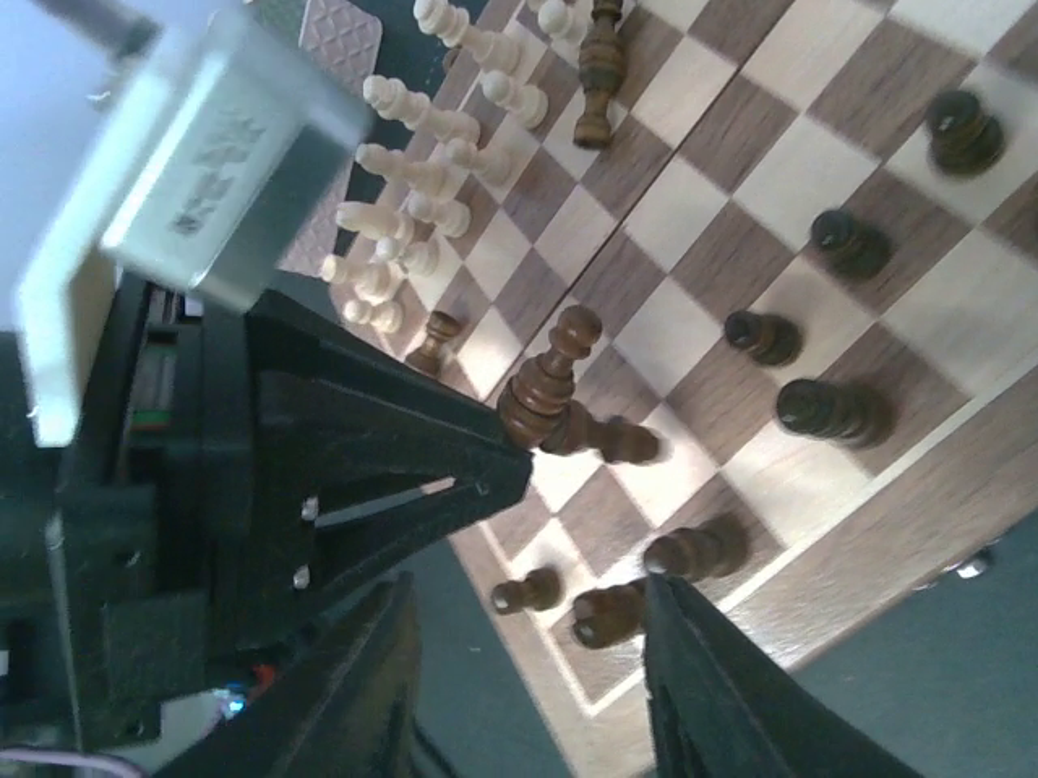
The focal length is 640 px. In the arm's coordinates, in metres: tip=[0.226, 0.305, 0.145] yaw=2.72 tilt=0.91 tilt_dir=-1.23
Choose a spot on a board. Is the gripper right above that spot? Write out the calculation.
Board: pixel (766, 114)
Spot straight below the gripper: (795, 554)
Offset right in the image ≈ 0.001 m
Offset up in the image ≈ 0.133 m
Image right, in the arm's axes = (cos(yaw), sin(yaw)) = (cos(2.72), sin(2.72)) = (-0.912, 0.409)
Image up, in the arm's axes = (-sin(yaw), cos(yaw)) = (-0.409, -0.912)
Move = offset right × image right + offset up × image up = 0.001 × (-0.912, 0.409) + 0.133 × (-0.409, -0.912) = (-0.055, -0.121) m
Target = tip + move = (0.226, 0.305) + (-0.055, -0.121) = (0.171, 0.184) m
Length of the move = √((-0.055)² + (-0.121)²) = 0.133 m
Lined up (within 0.02 m)? 0.133 ≥ 0.02, so no
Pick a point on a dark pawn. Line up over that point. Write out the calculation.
Dark pawn: pixel (967, 138)
Spot straight below the gripper: (795, 554)
Offset right in the image ≈ 0.052 m
Offset up in the image ≈ 0.098 m
Image right, in the arm's axes = (cos(yaw), sin(yaw)) = (cos(2.72), sin(2.72)) = (-0.912, 0.409)
Image up, in the arm's axes = (-sin(yaw), cos(yaw)) = (-0.409, -0.912)
Move = offset right × image right + offset up × image up = 0.052 × (-0.912, 0.409) + 0.098 × (-0.409, -0.912) = (-0.088, -0.068) m
Target = tip + move = (0.226, 0.305) + (-0.088, -0.068) = (0.138, 0.237) m
Length of the move = √((-0.088)² + (-0.068)²) = 0.111 m
Lined up before the move (within 0.02 m)? 0.111 ≥ 0.02, so no
